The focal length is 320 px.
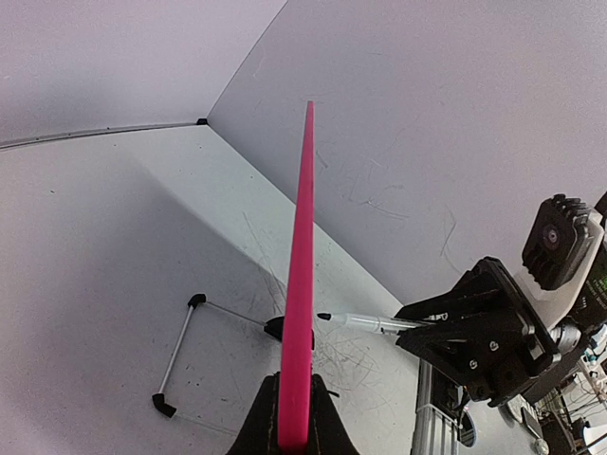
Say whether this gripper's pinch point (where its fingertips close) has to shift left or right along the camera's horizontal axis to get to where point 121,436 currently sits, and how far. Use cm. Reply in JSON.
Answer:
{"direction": "left", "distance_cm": 14.8}

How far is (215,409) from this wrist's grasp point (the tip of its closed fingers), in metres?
0.247

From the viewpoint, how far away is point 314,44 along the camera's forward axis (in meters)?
0.649

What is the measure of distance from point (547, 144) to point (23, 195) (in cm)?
90.3

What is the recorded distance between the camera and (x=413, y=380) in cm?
51.0

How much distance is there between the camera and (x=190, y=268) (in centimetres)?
40.5

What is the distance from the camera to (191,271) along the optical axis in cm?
40.0

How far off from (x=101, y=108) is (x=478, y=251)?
31.79 inches

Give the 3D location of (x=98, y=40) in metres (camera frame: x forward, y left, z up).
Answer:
(0.364, 0.292, 0.268)

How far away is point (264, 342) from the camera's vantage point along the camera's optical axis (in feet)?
1.281

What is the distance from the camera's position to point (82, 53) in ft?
1.174

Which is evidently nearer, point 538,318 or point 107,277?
point 538,318

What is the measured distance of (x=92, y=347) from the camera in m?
0.247

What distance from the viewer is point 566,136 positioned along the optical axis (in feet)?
1.650

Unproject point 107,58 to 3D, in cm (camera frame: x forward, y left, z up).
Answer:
(40.5, 29.6, 25.7)

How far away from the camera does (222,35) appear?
582 millimetres

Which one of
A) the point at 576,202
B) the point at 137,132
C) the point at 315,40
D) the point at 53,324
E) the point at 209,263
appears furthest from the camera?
the point at 315,40

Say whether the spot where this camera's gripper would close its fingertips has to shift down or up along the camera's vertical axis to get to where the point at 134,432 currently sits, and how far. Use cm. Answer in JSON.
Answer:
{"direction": "down", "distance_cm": 13.1}

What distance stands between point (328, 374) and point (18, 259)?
16.05 inches

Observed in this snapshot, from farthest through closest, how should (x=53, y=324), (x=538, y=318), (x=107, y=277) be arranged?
(x=107, y=277) → (x=53, y=324) → (x=538, y=318)

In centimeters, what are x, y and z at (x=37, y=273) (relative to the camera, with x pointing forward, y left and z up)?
(25.3, 26.2, -5.3)

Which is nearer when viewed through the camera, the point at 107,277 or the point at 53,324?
the point at 53,324

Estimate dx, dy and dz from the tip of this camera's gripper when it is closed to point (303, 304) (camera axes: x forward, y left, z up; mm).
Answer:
(-14, -2, 31)

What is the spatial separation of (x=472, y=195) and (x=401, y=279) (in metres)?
0.249

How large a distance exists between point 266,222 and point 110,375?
405mm

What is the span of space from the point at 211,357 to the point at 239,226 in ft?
0.841

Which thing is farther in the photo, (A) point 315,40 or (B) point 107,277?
(A) point 315,40
